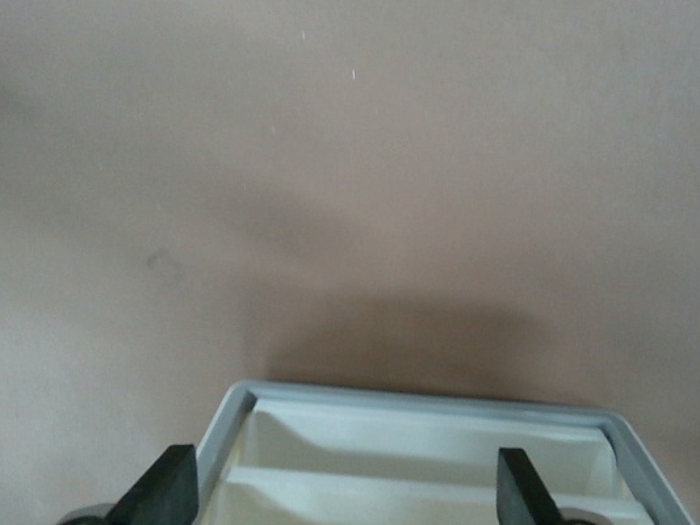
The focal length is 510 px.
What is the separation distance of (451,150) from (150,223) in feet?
0.673

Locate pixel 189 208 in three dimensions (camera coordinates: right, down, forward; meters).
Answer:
(-0.105, -0.036, 0.345)

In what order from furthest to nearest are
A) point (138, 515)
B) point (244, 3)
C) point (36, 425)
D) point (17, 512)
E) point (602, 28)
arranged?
point (17, 512) > point (36, 425) > point (244, 3) > point (602, 28) > point (138, 515)

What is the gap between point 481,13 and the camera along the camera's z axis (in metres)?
0.280

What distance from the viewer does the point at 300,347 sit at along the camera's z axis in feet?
1.212

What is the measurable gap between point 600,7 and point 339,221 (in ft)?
0.625

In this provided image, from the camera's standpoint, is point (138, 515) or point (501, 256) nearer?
point (138, 515)

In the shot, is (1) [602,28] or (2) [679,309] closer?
(1) [602,28]

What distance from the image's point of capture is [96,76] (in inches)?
12.74

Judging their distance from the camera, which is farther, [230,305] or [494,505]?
[230,305]

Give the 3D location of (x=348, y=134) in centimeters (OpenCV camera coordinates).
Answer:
(0.0, -7.8, 31.3)

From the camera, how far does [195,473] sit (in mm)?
151

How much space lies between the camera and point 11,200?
0.361 m

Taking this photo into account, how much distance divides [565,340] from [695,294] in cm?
8.7

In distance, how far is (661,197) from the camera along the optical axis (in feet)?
0.979

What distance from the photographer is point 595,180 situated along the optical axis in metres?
0.300

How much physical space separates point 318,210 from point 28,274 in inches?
8.77

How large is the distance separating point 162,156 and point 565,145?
250 millimetres

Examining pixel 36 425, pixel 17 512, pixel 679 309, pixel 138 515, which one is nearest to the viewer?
pixel 138 515

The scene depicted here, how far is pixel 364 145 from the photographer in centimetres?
31.4

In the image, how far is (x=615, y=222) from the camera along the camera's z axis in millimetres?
307

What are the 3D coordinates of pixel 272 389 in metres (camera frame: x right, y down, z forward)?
(-0.055, 0.091, 0.364)

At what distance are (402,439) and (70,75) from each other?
316mm
